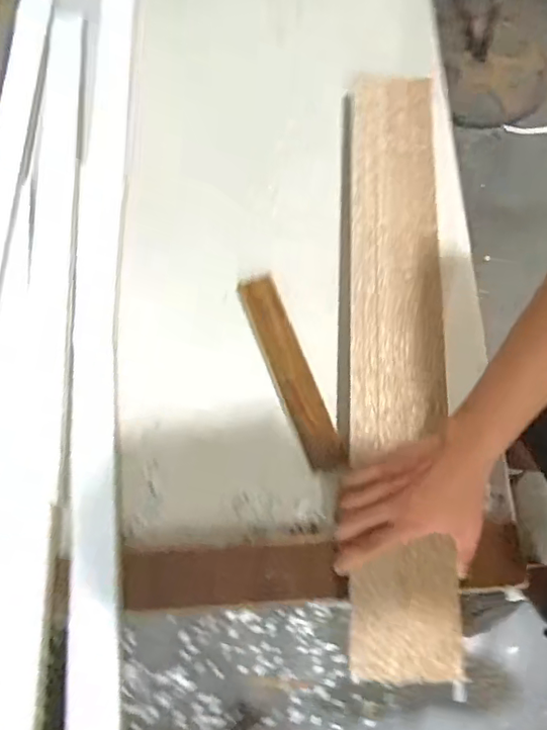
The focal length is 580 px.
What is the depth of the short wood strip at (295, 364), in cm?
69.6
